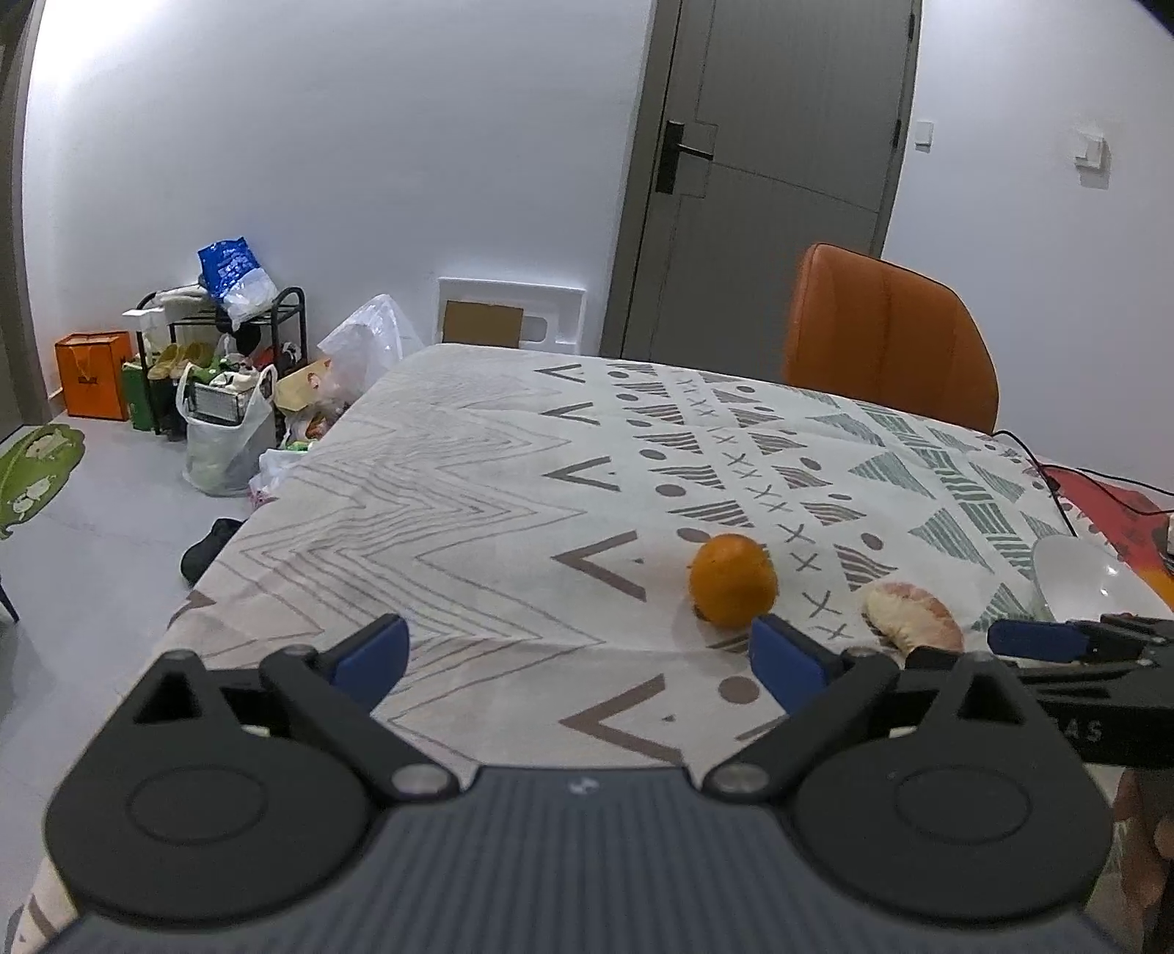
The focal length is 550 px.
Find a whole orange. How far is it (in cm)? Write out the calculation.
Pixel: (731, 574)
Edges: (692, 597), (771, 563)
Size in the image = sqrt((771 - 692)**2 + (597 - 563)**2) = 86 px
True size ~ 3.8 cm
Distance from the camera = focal length * true size / size in the image = 550 * 3.8 / 86 = 24.3 cm
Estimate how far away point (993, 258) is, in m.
1.005
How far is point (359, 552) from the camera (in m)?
0.239
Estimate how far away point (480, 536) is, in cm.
26.0
